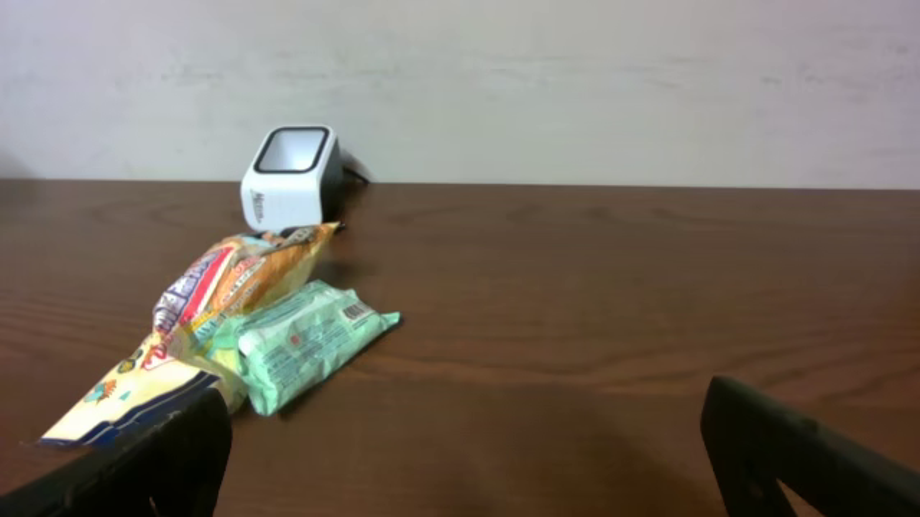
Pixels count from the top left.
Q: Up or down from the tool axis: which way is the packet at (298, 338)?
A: down
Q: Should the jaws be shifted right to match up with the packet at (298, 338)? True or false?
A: false
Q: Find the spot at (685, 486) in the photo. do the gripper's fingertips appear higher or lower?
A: higher
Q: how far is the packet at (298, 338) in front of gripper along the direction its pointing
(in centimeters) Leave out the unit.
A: 18.9
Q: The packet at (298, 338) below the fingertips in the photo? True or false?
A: false
